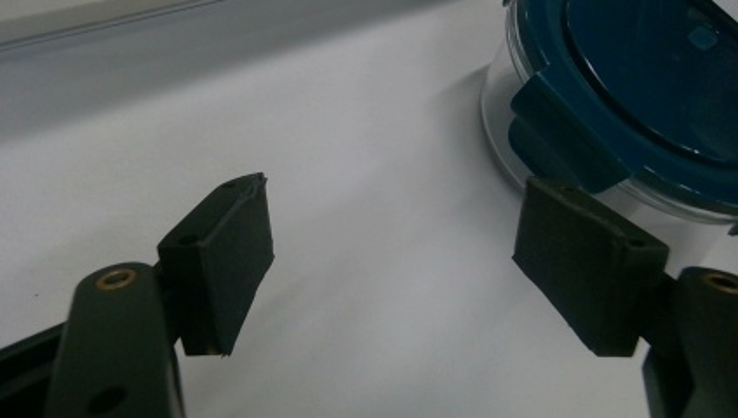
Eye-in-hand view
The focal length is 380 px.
Does point (124, 32) appear closer to the camera than the container @ (643, 105) in this picture? (yes/no)
no

Tell me how far it is between point (49, 65) and the container @ (643, 105). In centimeters, please.
24.9

Which is closer: point (49, 65), point (204, 340)?
point (204, 340)

Need depth of point (84, 150) from the camera. In centimeters, please.
15.4

What's the distance to point (213, 363) from the camera position? In centimeters, please.
13.3

Camera-to-point (248, 399) range? In centimeters, please.
13.1

Any idea how far point (93, 63) is from point (213, 363)? In centimeters, please.
14.5

